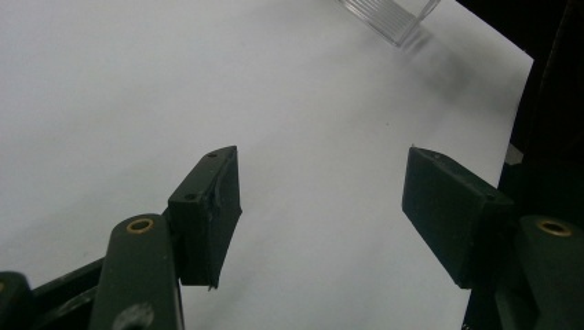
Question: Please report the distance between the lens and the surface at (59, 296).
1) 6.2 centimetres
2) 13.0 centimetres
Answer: 1) 6.2 centimetres

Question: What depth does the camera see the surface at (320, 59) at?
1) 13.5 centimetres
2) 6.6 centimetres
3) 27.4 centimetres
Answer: 3) 27.4 centimetres

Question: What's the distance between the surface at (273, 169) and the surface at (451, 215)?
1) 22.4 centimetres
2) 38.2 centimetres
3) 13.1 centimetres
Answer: 3) 13.1 centimetres

